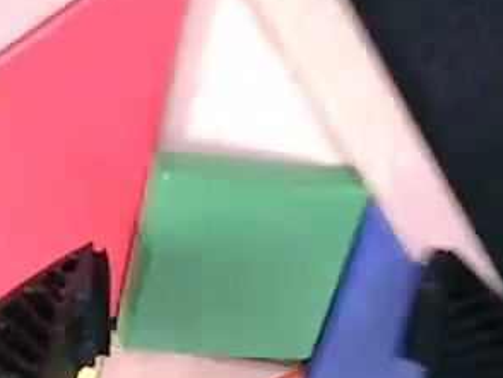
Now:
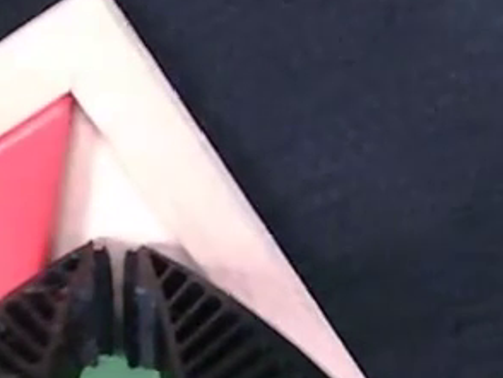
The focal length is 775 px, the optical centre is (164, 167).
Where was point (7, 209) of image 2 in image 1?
[124, 56]
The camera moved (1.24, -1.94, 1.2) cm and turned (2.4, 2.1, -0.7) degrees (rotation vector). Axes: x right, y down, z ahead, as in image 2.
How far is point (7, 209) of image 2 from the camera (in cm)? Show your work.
Same point in image 1: (124, 56)
Lens distortion: small
Without the rotation = (124, 56) rotated by (-2.4, -2.1, 0.7) degrees = (97, 88)
Shift in y = 88 - 209 = -121 px
Pixels from centre = 88 - 167 = -79 px
Depth = (focal length * move down - pixels from centre * move ahead) / shift = (775 * (-1.94) - (-79) * 1.2) / (-121) = (-1503.5 - (-94.8)) / (-121) = -1408.7 / (-121) = 11.6 cm
